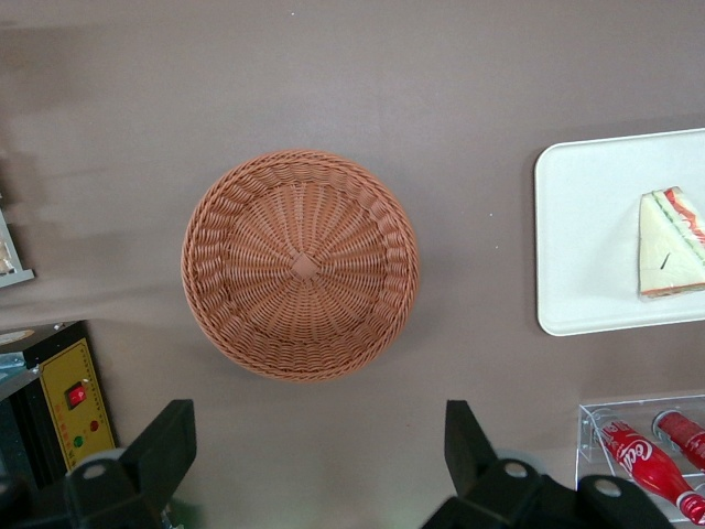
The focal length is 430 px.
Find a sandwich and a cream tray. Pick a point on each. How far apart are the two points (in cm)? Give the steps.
Sandwich: pixel (672, 241), depth ~ 53.1 cm
Cream tray: pixel (583, 241), depth ~ 58.5 cm
Difference in the image plane ~ 8.3 cm
Depth difference = 58.5 - 53.1 = 5.4 cm
Distance = sqrt(difference in the image plane**2 + depth difference**2) = sqrt(8.3**2 + 5.4**2) = 9.9 cm
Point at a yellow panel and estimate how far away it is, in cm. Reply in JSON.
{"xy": [65, 407], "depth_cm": 51.9}
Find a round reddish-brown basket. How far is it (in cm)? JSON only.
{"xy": [300, 265], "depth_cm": 56.8}
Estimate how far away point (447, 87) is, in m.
0.543
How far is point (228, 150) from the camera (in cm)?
55.0
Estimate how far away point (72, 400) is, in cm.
53.4
